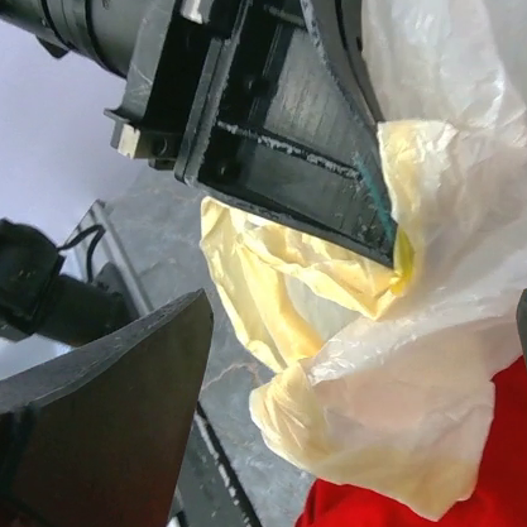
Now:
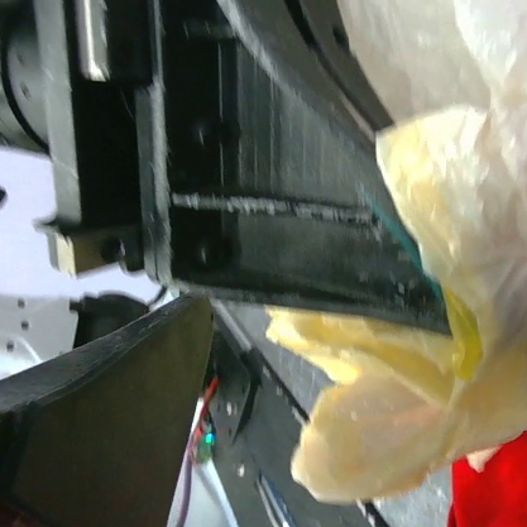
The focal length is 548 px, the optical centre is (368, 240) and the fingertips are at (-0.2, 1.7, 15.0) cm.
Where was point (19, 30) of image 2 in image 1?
out of view
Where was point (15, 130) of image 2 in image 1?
[74, 23]
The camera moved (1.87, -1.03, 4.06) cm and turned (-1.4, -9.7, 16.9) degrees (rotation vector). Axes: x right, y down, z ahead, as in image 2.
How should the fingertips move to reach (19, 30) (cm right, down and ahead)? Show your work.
Same point in image 1: out of view, so can't triangulate
Depth ≈ 14.3 cm
Right of the camera = (x - centre x) × depth / focal length = (19 - 368) × 14.3 / 548 = -9.1 cm
Down from the camera = (y - centre y) × depth / focal length = (30 - 240) × 14.3 / 548 = -5.5 cm
From the fingertips = (right, down, depth) - fingertips = (-9.1, -5.5, 14.3) - (-0.2, 1.7, 15.0) = (-8.9, -7.2, -0.7) cm
Between the fingers? no
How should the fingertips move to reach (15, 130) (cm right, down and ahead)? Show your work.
Same point in image 1: (74, 23)
Lens distortion: small
Without the rotation = (74, 23) rotated by (1.4, 9.7, -16.9) degrees = (135, 101)
Disparity in x = 135 - 15 = 120 px
Pixels from centre = 135 - 368 = -233 px
Depth = (focal length × move right - pixels from centre × move ahead) / disparity = (548 × 1.87 - (-233) × 4.06) / 120 = (1024.76 - (-945.98)) / 120 = 1970.74 / 120 = 16.4 cm
Right of the camera = (x - centre x) × depth / focal length = (15 - 368) × 16.4 / 548 = -10.6 cm
Down from the camera = (y - centre y) × depth / focal length = (130 - 240) × 16.4 / 548 = -3.3 cm
From the fingertips = (right, down, depth) - fingertips = (-10.6, -3.3, 16.4) - (-0.2, 1.7, 15.0) = (-10.4, -5.0, 1.4) cm
Between the fingers? no
